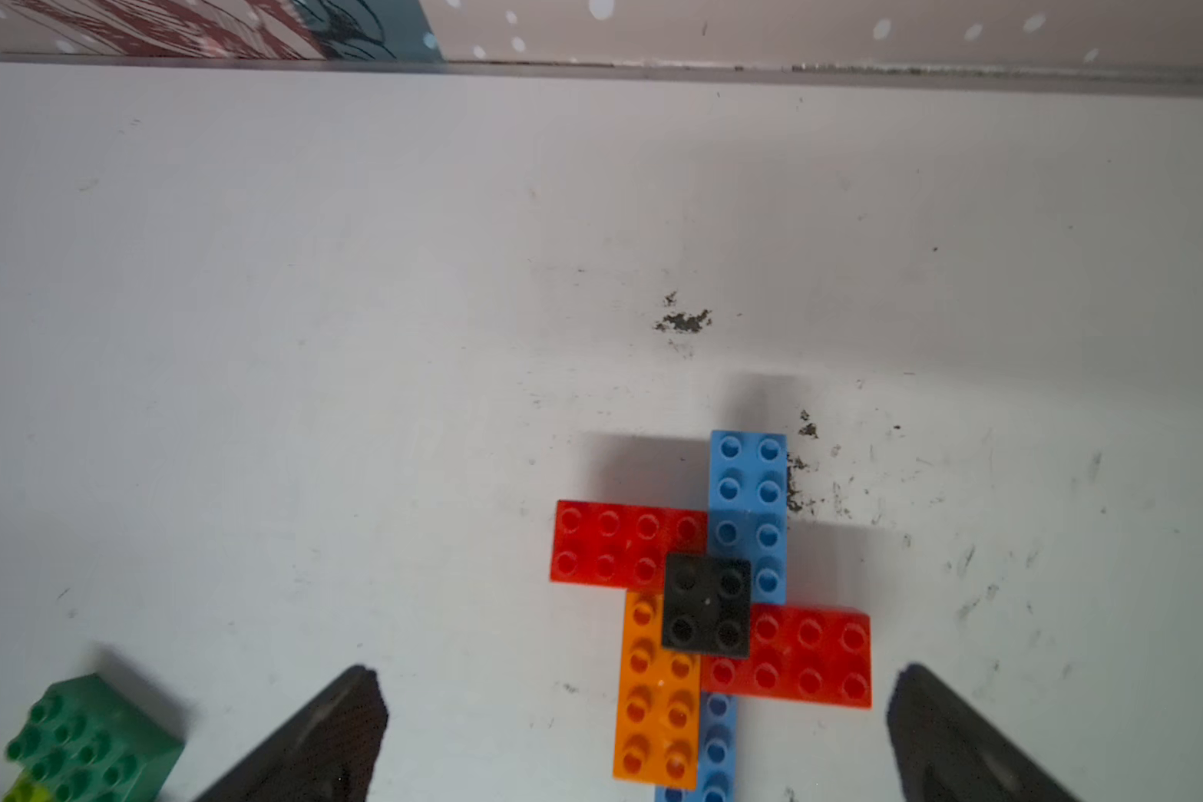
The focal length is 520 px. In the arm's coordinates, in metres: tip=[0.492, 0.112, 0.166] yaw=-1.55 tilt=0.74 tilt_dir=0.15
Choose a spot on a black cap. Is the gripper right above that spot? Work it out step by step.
Black cap: pixel (707, 605)
Going straight down, the gripper lands at: (667, 624)
Gap right in the image ≈ 0.014 m
Gap up in the image ≈ 0.007 m
Image right, in the arm's axes = (cos(yaw), sin(yaw)) = (cos(-1.55), sin(-1.55)) = (0.021, -1.000)
Image up, in the arm's axes = (-sin(yaw), cos(yaw)) = (1.000, 0.021)
Move = gap right · image right + gap up · image up = 0.014 · (0.021, -1.000) + 0.007 · (1.000, 0.021) = (0.007, -0.014) m
New position = tip + move = (0.492, 0.112) + (0.007, -0.014) = (0.499, 0.098) m
Distance to move = √(0.007² + (-0.014)²) = 0.016 m
Lined up (within 0.02 m)? 0.016 < 0.02, so yes
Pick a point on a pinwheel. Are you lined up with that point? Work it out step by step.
Pinwheel: pixel (717, 665)
Going straight down, the gripper lands at: (667, 624)
Gap right in the image ≈ 0.018 m
Gap up in the image ≈ -0.015 m
Image right, in the arm's axes = (cos(yaw), sin(yaw)) = (cos(-1.55), sin(-1.55)) = (0.021, -1.000)
Image up, in the arm's axes = (-sin(yaw), cos(yaw)) = (1.000, 0.021)
Move = gap right · image right + gap up · image up = 0.018 · (0.021, -1.000) + (-0.015) · (1.000, 0.021) = (-0.015, -0.018) m
New position = tip + move = (0.492, 0.112) + (-0.015, -0.018) = (0.477, 0.094) m
Distance to move = √((-0.015)² + (-0.018)²) = 0.023 m
Lined up (within 0.02 m)? 0.023 ≥ 0.02, so no
